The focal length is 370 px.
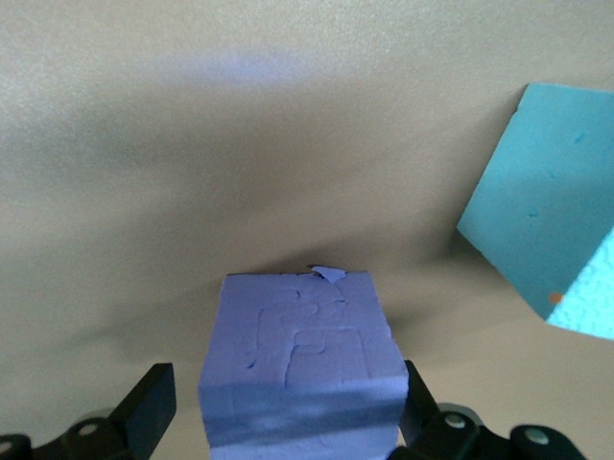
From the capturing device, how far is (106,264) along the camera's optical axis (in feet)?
0.492

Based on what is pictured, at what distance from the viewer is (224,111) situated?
12.5cm

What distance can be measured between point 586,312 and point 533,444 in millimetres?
35

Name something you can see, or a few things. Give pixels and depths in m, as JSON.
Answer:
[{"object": "purple block", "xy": [302, 360], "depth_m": 0.111}, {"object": "light-blue cube", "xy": [552, 229], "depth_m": 0.097}]

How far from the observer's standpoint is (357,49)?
0.118 meters

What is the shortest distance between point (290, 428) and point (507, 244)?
0.085 m

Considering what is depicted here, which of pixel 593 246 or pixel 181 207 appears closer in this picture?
pixel 593 246

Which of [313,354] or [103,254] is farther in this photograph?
[103,254]

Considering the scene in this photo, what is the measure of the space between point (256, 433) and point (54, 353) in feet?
0.389

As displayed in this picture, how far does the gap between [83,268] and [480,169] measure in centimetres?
16.0

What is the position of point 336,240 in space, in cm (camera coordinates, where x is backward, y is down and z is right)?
(-14.8, 0.3, 1.1)

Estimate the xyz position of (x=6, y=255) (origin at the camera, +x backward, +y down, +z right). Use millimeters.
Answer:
(-146, 10, -121)

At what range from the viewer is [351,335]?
12.1cm

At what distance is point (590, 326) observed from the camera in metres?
0.093

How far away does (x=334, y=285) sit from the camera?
145 millimetres

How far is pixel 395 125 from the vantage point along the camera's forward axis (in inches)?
5.07

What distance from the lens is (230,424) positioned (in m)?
0.107

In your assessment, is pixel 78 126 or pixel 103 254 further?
pixel 103 254
